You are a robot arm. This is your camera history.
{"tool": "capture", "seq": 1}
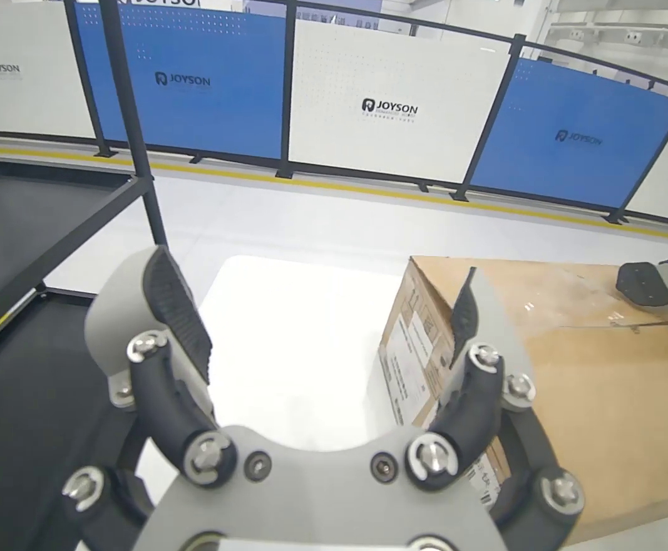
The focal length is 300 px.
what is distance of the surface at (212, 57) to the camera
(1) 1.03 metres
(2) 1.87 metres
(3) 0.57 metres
2
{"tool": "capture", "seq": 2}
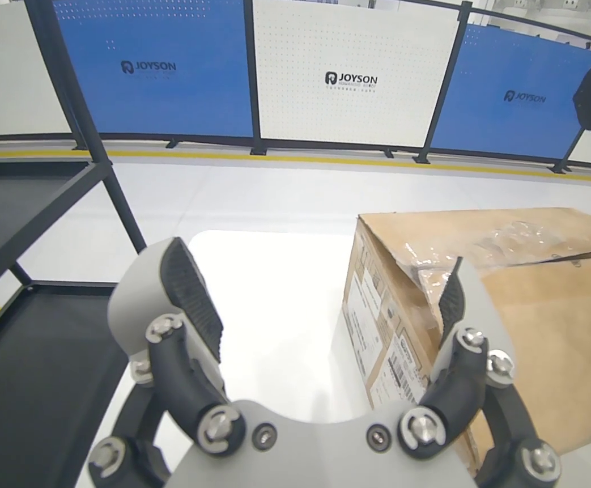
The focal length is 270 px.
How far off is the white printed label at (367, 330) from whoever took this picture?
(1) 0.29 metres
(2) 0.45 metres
1
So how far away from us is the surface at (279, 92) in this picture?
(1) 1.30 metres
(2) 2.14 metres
2
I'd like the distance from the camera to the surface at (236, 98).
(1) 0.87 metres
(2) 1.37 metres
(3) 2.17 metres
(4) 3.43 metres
3
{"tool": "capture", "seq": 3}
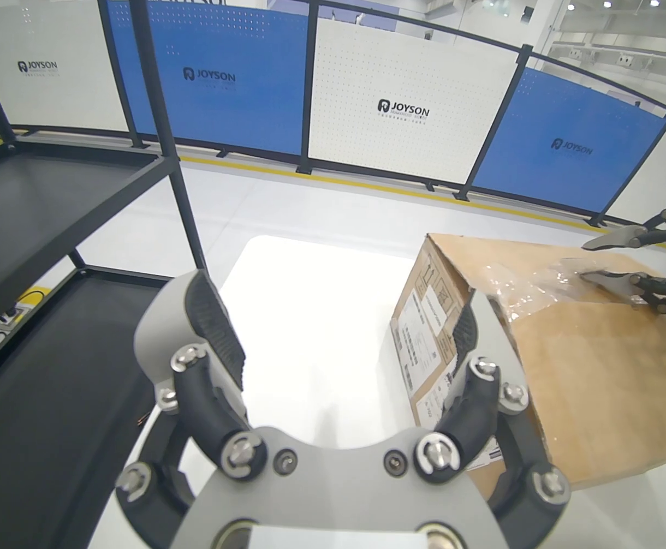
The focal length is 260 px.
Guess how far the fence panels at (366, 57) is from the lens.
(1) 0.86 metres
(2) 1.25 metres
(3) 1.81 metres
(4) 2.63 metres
3
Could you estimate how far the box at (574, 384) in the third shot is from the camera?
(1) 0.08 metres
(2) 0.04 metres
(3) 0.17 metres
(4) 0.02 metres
3
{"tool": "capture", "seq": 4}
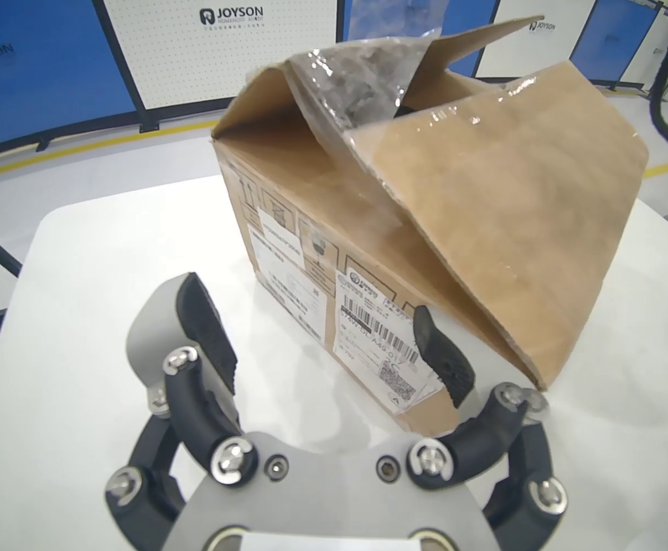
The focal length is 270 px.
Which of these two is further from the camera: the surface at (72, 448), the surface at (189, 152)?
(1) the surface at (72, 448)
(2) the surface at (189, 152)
2
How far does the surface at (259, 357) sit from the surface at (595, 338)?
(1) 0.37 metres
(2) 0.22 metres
1
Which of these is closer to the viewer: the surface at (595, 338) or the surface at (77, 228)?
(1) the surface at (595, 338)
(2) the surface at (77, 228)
1
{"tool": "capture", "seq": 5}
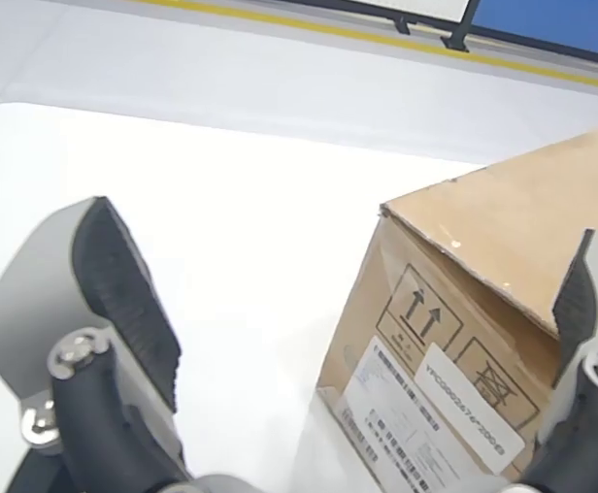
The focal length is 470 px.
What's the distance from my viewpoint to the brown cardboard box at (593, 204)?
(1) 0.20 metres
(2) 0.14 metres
1
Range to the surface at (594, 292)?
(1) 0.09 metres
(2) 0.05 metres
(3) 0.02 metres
1
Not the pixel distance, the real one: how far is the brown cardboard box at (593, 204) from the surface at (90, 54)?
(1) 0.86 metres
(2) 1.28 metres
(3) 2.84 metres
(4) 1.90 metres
4
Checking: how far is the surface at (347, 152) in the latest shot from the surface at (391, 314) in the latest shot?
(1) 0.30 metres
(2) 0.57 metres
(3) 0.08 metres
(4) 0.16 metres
1
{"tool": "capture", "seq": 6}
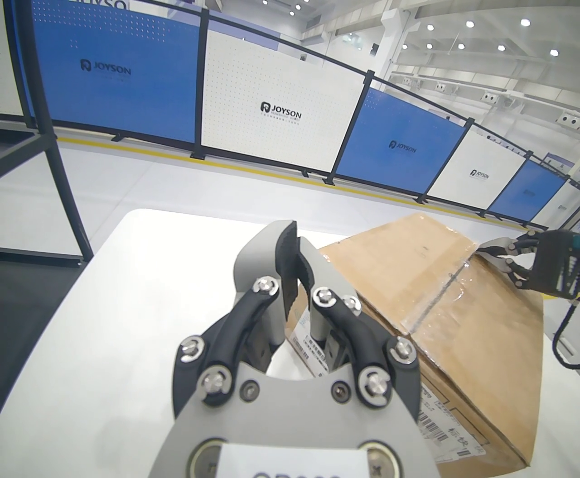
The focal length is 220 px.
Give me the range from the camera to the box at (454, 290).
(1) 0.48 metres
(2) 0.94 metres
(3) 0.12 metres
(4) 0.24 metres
4
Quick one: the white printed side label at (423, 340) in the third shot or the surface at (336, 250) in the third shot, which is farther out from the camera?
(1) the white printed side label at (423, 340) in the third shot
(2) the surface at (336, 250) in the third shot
2
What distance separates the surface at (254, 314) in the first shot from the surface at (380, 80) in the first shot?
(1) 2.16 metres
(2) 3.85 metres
1
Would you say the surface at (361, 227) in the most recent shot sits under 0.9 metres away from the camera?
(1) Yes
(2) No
2
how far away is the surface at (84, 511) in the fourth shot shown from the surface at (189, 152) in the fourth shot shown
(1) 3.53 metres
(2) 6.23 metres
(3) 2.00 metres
3
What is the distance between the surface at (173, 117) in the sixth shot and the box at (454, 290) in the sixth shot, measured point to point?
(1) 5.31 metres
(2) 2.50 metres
2
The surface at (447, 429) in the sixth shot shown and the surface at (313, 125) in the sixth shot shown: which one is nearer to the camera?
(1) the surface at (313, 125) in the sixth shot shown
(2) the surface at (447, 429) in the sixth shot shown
2
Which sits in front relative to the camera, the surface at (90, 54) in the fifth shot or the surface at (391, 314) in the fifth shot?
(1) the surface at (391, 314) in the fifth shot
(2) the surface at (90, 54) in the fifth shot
1
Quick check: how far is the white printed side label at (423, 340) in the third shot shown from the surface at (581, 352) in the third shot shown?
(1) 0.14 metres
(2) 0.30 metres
1
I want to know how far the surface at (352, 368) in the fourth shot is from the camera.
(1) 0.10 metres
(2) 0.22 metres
2
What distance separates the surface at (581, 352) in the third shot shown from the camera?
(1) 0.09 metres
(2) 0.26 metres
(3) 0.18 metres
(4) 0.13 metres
3
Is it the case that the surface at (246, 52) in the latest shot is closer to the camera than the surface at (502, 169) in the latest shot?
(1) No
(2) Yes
2
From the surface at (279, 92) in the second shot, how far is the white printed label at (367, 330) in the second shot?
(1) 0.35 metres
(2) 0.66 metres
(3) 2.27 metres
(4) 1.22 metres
3
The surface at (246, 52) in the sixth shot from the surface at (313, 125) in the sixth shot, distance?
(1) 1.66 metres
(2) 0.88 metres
2
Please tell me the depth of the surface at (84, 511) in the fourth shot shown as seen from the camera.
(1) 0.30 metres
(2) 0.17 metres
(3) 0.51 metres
2
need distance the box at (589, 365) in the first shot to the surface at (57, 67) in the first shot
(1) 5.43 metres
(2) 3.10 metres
2
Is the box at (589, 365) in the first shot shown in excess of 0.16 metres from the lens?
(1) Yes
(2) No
1
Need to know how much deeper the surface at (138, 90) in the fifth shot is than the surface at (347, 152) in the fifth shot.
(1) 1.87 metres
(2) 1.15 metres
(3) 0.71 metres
2
